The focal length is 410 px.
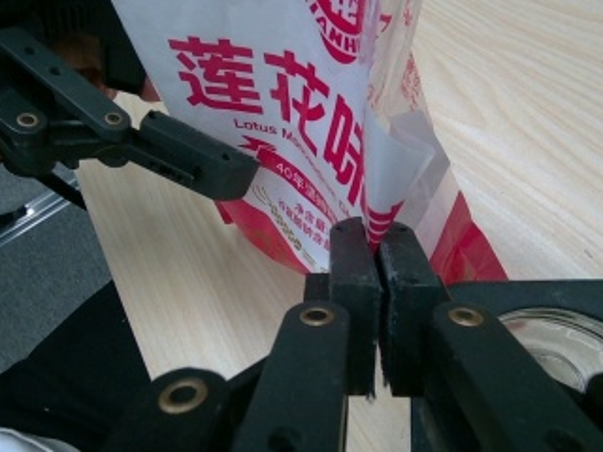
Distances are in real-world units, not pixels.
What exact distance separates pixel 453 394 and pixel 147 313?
8.40 inches

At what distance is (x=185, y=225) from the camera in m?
0.267

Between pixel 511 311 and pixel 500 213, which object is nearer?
pixel 511 311

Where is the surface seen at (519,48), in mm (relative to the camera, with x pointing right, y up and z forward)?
(144, 118, 259)

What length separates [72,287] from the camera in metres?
1.039

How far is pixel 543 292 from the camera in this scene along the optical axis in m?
0.111

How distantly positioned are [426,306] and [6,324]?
123.2 cm

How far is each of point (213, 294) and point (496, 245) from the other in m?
0.156

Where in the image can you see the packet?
[311,113]

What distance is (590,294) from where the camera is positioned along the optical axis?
0.107 meters

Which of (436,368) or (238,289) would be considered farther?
(238,289)

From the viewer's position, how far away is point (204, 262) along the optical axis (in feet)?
0.819

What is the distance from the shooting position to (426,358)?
3.00 inches

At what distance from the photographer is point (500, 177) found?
0.723 ft

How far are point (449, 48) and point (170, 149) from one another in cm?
21.8

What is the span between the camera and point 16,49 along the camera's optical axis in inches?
5.36

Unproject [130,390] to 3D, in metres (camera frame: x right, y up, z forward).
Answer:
(-0.119, -0.116, 0.295)

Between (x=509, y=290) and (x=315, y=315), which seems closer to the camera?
(x=315, y=315)
